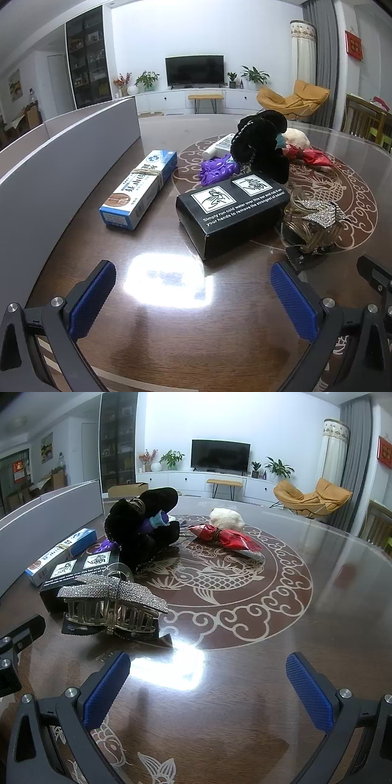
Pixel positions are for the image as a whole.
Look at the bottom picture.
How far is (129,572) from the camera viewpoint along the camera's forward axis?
0.593 ft

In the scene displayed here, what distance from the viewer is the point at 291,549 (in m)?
0.29

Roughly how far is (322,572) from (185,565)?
211mm

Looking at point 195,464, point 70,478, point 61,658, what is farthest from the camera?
point 70,478

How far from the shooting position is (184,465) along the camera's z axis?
7.915ft

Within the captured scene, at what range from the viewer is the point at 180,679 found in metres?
0.12

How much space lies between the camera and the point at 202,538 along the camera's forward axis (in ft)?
0.93

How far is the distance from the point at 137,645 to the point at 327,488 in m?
2.38

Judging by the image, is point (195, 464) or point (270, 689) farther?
point (195, 464)

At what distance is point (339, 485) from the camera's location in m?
1.58

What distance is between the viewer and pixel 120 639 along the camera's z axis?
0.488 feet

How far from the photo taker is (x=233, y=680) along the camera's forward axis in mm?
123

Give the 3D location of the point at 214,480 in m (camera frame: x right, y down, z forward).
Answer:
(0.226, -1.465, 2.211)

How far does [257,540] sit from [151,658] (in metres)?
0.27

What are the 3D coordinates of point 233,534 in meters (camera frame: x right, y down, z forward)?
(0.052, -0.077, 0.253)

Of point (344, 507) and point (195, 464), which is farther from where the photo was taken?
point (195, 464)

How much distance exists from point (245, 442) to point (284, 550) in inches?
104.94
